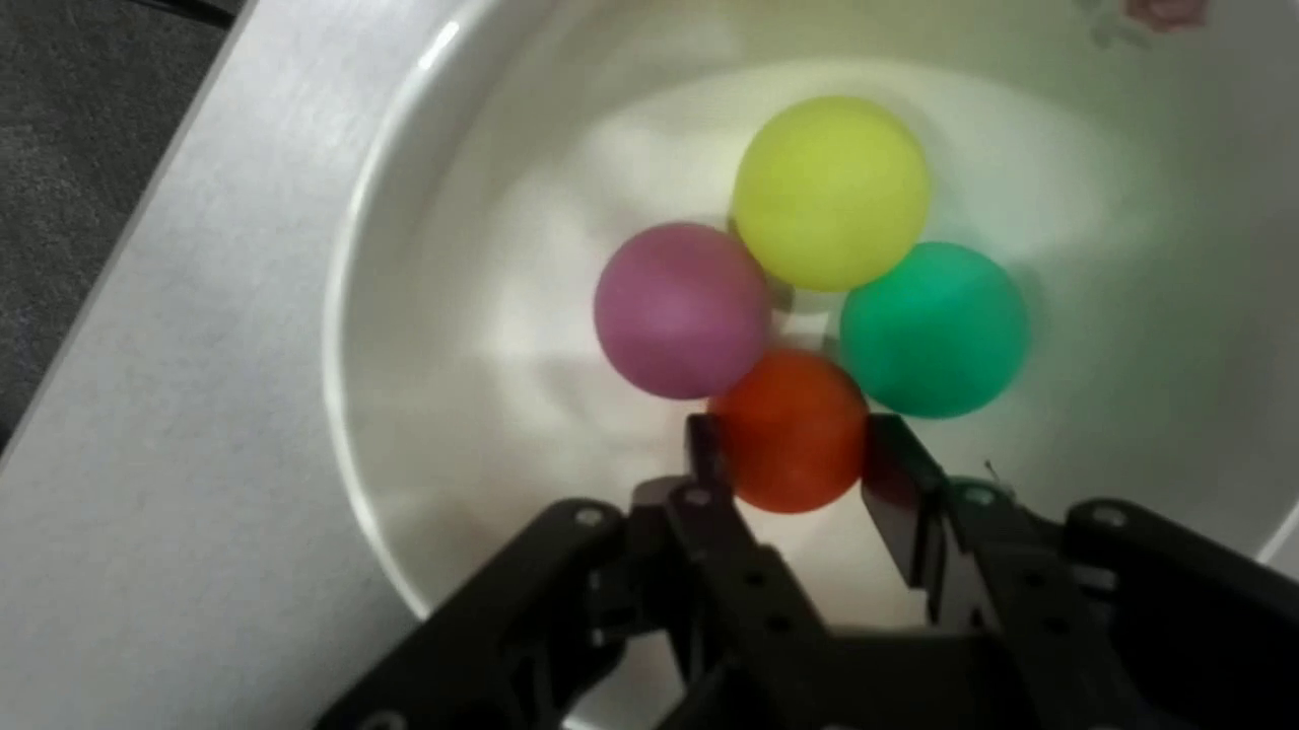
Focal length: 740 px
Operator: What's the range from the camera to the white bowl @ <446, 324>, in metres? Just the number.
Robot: 0.163
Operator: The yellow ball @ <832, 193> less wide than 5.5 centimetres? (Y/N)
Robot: Y.
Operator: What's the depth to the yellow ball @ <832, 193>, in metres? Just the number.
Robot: 0.147
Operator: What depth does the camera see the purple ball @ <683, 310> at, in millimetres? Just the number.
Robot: 158
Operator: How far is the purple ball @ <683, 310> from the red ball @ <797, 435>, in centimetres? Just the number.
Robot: 3.7
